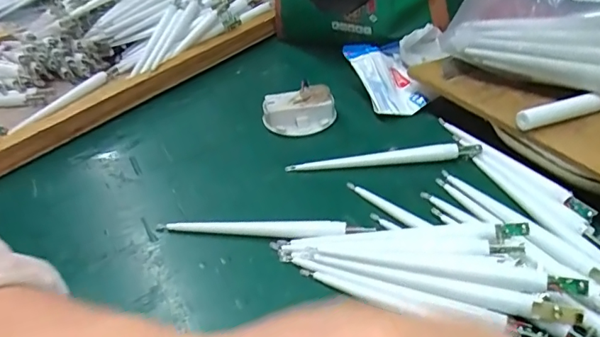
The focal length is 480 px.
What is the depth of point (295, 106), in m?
0.399
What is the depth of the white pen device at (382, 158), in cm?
36.2
